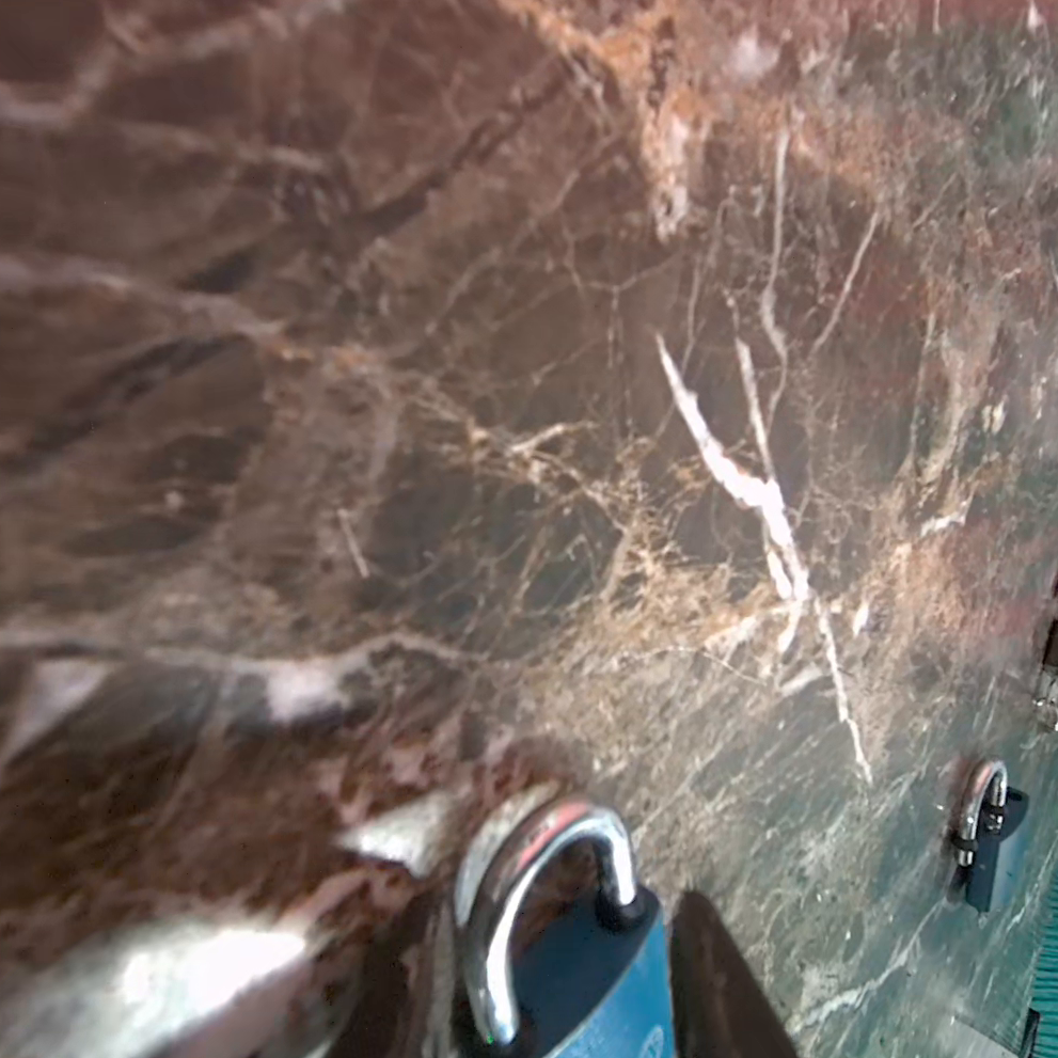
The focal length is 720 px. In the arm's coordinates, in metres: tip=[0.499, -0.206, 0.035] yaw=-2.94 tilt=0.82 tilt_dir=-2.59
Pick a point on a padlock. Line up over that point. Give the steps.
Padlock: at (991, 835)
Where the gripper would land: (508, 902)
Offset right in the picture: about 0.292 m
Offset up in the picture: about -0.132 m (as if seen from straight overhead; perspective puts the point's pixel above the landing spot)
Picture right, in the arm's axes = (cos(yaw), sin(yaw)) = (cos(-2.94), sin(-2.94)) = (-0.980, -0.200)
Picture up, in the arm's axes = (-sin(yaw), cos(yaw)) = (0.200, -0.980)
Move = offset right * picture right + offset up * picture up = 0.292 * (-0.980, -0.200) + (-0.132) * (0.200, -0.980) = (-0.313, 0.071) m
New position = tip + move = (0.499, -0.206) + (-0.313, 0.071) = (0.186, -0.135) m
Length of the move = sqrt((-0.313)^2 + 0.071^2) = 0.321 m
Lined up before the move (within 0.02 m)? 0.321 >= 0.02, so no
